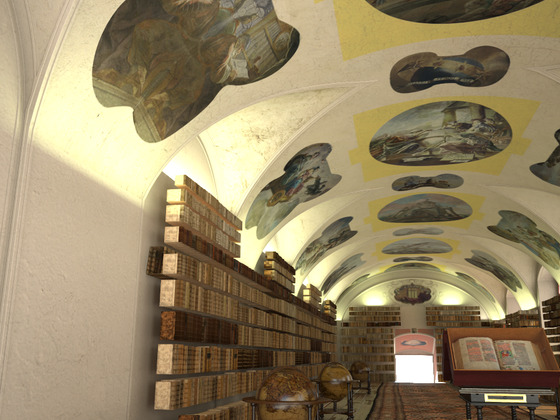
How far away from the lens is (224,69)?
9.42 meters

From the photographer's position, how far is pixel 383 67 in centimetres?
1143

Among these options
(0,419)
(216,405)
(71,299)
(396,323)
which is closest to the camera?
(0,419)

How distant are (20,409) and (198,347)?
171 inches

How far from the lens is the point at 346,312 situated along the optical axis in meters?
37.9

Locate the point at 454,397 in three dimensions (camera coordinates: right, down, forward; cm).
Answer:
(699, 749, 2191)

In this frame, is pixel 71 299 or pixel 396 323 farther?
pixel 396 323

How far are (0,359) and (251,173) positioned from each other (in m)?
8.45

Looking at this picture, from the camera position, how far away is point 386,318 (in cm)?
3651

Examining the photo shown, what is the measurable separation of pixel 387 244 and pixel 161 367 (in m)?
21.4

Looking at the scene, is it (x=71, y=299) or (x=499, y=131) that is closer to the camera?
(x=71, y=299)

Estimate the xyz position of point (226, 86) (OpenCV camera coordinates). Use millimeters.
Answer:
(-937, -2184, 9850)

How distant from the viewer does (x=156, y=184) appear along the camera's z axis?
10.4 m

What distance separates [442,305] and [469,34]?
29.0 meters

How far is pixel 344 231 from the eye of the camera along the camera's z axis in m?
23.4

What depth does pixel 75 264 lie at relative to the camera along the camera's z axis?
748 centimetres

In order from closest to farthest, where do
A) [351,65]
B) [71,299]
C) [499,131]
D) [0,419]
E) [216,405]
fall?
1. [0,419]
2. [71,299]
3. [351,65]
4. [216,405]
5. [499,131]

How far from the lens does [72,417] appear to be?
723 centimetres

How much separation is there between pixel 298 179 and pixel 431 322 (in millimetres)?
23827

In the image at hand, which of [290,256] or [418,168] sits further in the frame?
[290,256]

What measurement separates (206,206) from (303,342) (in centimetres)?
1264

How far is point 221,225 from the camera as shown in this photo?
479 inches

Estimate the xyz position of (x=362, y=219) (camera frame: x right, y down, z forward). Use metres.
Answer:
(3.41, 0.41, 22.88)
